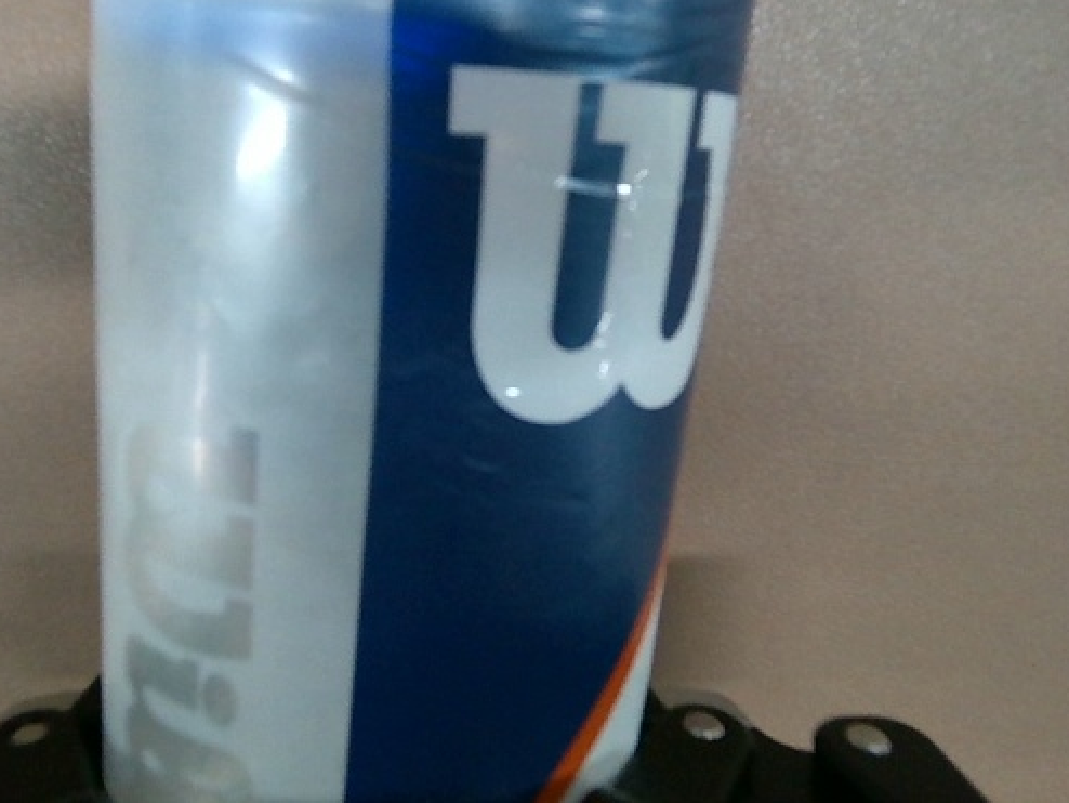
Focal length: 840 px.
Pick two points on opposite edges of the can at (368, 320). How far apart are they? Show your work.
True size ≈ 6.5 cm
Edges: (96, 320), (702, 320)
Size in the image = 702 − 96 = 606 px
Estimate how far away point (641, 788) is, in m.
0.094
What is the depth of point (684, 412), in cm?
9.5
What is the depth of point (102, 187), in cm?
8.7
